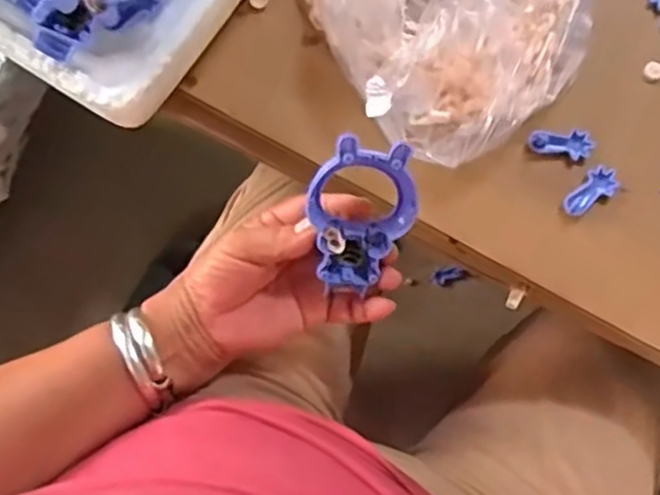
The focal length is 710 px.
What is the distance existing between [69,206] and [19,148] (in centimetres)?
9.8

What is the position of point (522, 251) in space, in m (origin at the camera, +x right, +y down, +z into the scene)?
(0.119, 0.003, 0.437)

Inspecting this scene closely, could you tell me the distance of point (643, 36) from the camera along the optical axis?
469 mm

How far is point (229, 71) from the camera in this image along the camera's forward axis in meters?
0.465

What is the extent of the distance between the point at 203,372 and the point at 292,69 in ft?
0.667

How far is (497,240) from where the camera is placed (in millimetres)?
437

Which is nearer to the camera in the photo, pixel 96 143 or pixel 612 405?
pixel 612 405

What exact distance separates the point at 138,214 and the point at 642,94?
681mm

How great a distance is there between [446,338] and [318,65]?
494mm

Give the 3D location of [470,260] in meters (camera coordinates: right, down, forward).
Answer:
(0.091, 0.008, 0.458)

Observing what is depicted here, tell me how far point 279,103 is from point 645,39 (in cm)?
24.7

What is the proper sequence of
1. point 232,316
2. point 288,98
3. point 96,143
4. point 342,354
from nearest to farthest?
point 232,316
point 288,98
point 342,354
point 96,143

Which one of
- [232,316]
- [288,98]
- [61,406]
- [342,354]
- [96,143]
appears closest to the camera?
[61,406]

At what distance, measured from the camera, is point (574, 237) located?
442 millimetres

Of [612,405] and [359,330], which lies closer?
[612,405]

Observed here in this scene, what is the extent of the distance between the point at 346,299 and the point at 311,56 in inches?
6.43

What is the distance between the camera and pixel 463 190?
1.463ft

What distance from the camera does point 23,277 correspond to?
92.9cm

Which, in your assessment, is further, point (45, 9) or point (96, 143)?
point (96, 143)

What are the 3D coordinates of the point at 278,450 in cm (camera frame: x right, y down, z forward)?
(-2.6, 10.2, 35.4)

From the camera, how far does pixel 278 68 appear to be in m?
0.464

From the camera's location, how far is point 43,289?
94.8 centimetres

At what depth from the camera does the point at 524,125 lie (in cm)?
45.7
